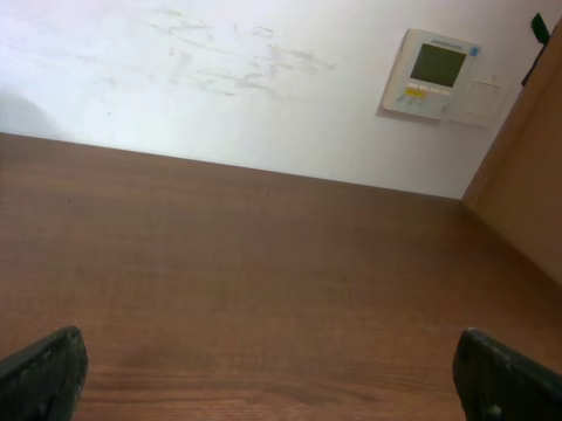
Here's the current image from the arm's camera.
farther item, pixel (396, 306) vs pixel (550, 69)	pixel (550, 69)
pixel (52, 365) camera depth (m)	0.08
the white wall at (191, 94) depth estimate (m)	0.56
